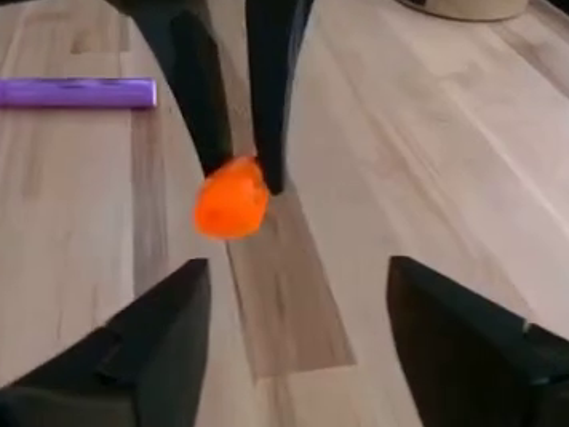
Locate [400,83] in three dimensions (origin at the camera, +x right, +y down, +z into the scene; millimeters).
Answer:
(83, -94, 377)

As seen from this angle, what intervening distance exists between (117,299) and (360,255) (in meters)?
0.12

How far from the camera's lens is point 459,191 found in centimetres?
29.8

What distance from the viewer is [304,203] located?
0.28 m

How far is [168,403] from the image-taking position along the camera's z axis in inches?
2.91

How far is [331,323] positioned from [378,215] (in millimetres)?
75

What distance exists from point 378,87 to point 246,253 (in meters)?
0.18

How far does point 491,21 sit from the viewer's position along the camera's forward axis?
46.7 cm

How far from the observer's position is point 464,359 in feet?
0.25

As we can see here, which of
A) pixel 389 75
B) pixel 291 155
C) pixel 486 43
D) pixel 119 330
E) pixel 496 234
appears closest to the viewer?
pixel 119 330

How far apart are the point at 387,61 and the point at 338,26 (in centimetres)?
6.5

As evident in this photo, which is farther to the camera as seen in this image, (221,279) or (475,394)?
(221,279)

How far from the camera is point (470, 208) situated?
0.29 m

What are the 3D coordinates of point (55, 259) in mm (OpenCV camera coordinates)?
(-107, 21, 237)

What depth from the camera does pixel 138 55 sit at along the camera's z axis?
37.3 centimetres

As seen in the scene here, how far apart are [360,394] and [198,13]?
15.1 centimetres

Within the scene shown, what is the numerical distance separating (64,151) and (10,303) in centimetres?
10.5

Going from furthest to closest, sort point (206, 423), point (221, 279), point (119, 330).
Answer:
point (221, 279), point (206, 423), point (119, 330)

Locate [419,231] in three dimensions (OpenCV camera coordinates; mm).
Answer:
(69, 9, 272)

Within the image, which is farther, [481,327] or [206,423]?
[206,423]

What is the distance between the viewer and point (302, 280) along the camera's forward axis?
24.3 cm

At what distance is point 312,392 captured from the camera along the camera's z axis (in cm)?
20.5

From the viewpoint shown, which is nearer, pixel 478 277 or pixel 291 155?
pixel 478 277
